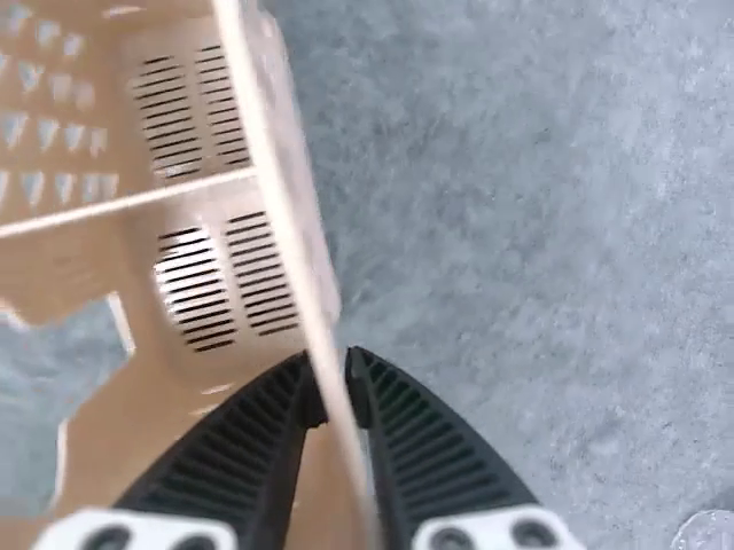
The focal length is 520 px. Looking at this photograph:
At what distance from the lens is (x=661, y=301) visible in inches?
11.85

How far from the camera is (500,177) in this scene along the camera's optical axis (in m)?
0.264

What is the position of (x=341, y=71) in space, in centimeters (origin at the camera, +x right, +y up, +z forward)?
(-1.0, 9.0, 23.6)

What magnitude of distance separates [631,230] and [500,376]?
0.360 feet

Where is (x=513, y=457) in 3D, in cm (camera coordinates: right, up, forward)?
(8.2, -10.2, 28.5)

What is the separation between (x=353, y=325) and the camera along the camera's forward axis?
250 mm

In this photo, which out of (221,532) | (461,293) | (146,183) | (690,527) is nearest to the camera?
(221,532)

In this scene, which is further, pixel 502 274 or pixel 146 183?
pixel 502 274

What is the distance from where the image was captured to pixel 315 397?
0.117m

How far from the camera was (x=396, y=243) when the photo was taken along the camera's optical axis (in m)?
0.252

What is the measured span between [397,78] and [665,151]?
16.1 centimetres

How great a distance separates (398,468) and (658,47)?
29.1 cm

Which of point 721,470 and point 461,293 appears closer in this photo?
point 461,293

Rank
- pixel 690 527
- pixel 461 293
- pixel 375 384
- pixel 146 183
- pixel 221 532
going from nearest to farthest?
pixel 221 532 → pixel 375 384 → pixel 146 183 → pixel 461 293 → pixel 690 527

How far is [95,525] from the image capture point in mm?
71

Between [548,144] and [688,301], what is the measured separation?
132 millimetres

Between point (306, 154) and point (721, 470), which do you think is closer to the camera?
point (306, 154)

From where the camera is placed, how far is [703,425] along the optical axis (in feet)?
1.053

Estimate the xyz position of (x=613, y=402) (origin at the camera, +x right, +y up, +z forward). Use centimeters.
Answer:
(14.3, -7.6, 29.9)

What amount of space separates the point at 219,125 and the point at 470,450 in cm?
17.6

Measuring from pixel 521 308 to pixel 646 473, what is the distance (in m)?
0.138

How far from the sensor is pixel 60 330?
0.706 ft

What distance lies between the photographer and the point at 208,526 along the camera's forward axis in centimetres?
7.3
